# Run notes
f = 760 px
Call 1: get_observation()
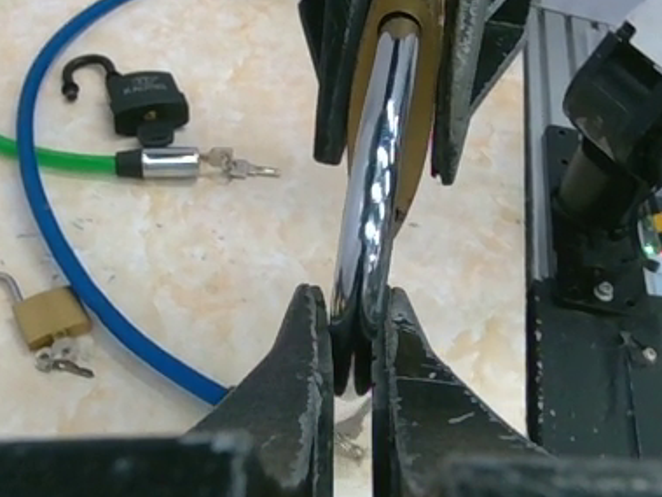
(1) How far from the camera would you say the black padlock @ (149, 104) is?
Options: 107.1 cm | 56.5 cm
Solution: 56.5 cm
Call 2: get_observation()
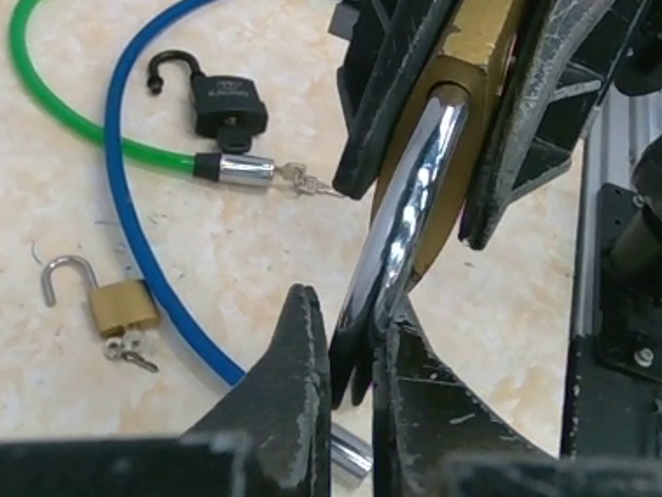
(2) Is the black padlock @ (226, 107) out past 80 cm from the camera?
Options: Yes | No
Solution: No
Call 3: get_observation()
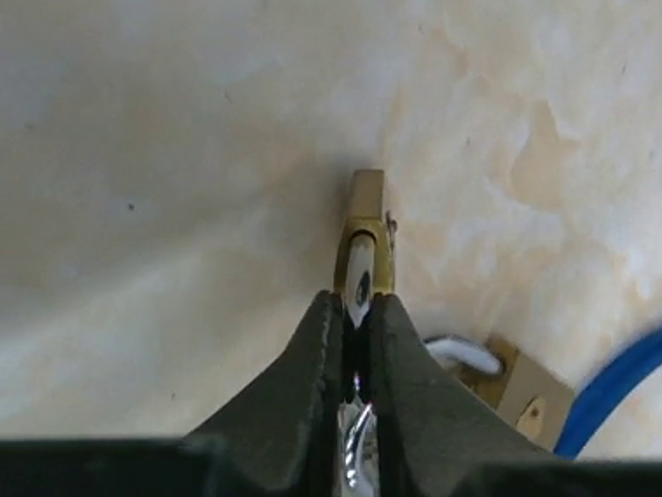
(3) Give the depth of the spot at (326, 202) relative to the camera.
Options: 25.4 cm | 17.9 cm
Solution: 17.9 cm
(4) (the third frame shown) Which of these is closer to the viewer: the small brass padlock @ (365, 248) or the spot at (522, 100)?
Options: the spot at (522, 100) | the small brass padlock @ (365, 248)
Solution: the small brass padlock @ (365, 248)
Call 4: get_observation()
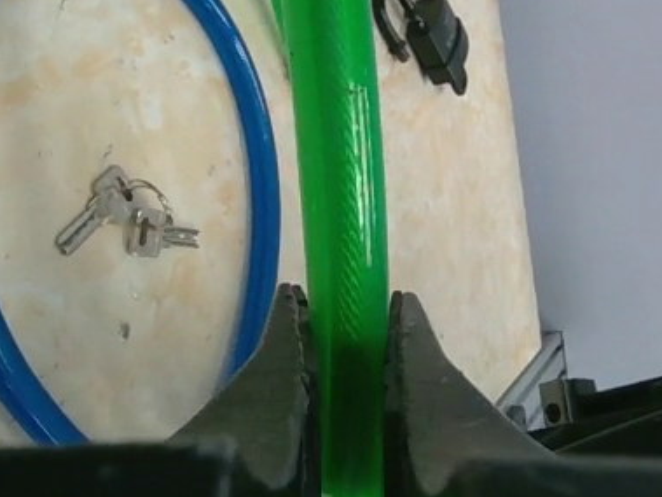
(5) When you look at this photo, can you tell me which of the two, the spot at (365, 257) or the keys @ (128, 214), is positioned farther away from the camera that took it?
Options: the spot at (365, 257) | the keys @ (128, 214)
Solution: the keys @ (128, 214)
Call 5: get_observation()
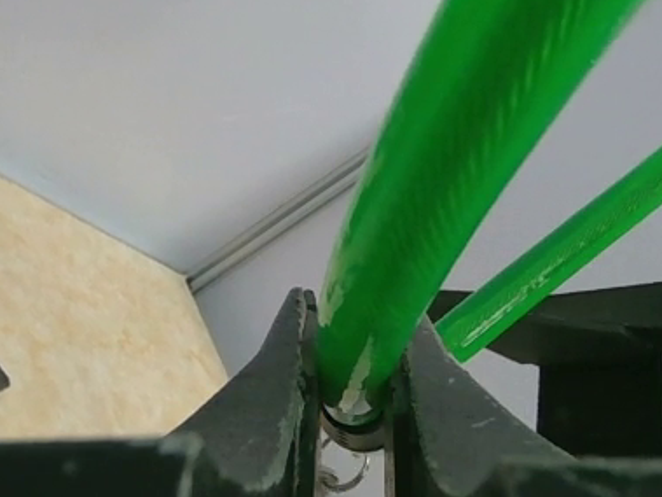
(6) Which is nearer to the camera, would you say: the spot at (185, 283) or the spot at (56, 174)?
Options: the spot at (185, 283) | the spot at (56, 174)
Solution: the spot at (56, 174)
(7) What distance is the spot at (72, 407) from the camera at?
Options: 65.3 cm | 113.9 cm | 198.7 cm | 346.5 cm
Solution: 65.3 cm
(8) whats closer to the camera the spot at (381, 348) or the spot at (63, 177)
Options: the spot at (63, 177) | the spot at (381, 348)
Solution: the spot at (381, 348)
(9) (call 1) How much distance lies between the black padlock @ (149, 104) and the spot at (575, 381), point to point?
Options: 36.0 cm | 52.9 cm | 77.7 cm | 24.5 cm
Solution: 36.0 cm
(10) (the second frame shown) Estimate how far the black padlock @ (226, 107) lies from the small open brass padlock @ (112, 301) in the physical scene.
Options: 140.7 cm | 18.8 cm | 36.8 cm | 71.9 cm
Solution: 18.8 cm
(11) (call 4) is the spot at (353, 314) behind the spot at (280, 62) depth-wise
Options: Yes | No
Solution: No
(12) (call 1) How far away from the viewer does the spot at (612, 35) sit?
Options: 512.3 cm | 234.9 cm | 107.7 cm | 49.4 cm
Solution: 49.4 cm
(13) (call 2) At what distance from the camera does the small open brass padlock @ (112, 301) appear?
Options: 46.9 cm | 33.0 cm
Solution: 46.9 cm
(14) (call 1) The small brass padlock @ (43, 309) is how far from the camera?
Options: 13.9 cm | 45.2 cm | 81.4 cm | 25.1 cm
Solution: 45.2 cm
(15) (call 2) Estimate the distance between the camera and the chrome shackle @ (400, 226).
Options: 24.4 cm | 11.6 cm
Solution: 11.6 cm
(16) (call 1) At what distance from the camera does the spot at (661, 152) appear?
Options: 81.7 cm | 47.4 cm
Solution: 47.4 cm
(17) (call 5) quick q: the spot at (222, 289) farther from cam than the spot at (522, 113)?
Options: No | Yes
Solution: Yes
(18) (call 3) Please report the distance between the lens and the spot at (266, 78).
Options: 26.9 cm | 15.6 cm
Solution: 15.6 cm
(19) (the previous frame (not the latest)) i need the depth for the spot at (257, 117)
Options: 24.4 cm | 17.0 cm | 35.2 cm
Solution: 35.2 cm
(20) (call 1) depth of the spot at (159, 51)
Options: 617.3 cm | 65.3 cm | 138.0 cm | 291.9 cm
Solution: 65.3 cm
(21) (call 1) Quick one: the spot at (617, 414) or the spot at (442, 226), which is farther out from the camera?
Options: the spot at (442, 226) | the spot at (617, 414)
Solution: the spot at (442, 226)
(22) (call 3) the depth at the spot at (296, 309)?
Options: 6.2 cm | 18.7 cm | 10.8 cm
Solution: 18.7 cm
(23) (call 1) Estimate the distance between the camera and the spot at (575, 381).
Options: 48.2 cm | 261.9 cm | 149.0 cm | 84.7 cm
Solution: 48.2 cm
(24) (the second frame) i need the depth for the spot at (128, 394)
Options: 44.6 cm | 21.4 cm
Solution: 44.6 cm
